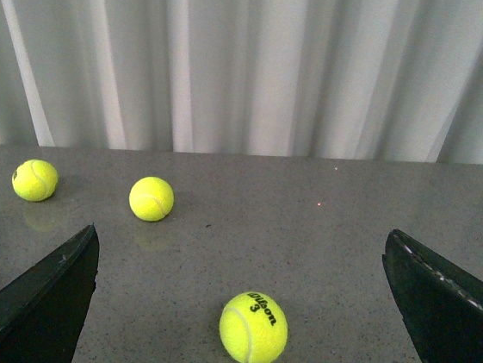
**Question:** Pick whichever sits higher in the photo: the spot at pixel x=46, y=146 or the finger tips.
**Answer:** The spot at pixel x=46, y=146.

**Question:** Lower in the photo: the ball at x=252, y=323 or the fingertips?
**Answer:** The ball at x=252, y=323.

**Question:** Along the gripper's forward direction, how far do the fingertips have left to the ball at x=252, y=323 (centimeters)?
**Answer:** 12.2 centimeters.

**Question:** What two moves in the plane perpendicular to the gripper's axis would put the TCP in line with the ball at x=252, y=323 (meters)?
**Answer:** Right by 0.033 meters, down by 0.219 meters.

